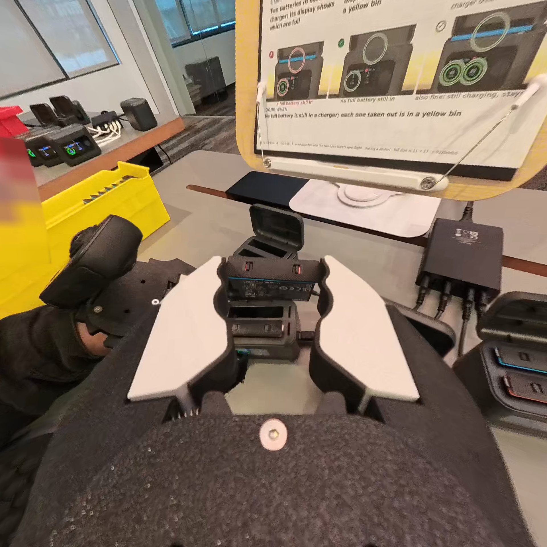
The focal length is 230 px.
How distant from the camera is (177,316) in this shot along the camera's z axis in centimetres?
8.5

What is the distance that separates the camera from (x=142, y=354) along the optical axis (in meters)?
0.071

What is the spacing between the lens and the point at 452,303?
9.81 inches

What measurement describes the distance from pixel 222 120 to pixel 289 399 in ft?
12.384

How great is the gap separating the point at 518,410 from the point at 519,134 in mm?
209

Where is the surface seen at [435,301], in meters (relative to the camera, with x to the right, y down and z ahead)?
(0.180, 0.031, 0.255)

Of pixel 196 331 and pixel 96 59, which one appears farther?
pixel 96 59

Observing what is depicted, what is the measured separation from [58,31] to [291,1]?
417.5 centimetres

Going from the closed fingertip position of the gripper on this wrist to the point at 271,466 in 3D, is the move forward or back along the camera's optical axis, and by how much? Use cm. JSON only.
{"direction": "back", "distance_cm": 9.9}

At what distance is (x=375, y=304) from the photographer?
9.1 cm

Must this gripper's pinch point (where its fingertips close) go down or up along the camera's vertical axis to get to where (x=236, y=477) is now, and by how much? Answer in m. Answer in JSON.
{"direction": "down", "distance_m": 0.047}

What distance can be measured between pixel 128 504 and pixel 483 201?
0.474 m

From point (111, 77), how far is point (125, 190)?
4103 mm

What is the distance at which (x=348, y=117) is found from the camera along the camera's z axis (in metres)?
0.250

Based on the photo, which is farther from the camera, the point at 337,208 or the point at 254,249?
the point at 337,208

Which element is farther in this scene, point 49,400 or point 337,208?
point 337,208

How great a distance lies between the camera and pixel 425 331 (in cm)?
15.5

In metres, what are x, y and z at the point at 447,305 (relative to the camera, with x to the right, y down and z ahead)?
(0.188, 0.035, 0.248)

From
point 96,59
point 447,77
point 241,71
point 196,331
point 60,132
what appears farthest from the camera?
point 96,59

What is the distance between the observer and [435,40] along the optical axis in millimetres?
196

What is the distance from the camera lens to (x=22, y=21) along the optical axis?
2382 mm

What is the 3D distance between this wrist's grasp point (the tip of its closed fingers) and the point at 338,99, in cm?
22.1

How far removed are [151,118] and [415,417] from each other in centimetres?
76.6

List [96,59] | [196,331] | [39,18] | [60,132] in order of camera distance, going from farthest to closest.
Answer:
[96,59] > [39,18] > [60,132] > [196,331]

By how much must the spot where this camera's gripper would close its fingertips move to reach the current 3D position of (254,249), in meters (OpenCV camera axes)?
(-0.024, -0.022, 0.144)

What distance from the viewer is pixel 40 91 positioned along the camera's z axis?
263.6 centimetres

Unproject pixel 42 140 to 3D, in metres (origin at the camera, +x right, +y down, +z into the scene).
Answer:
(-0.495, -0.286, 0.492)
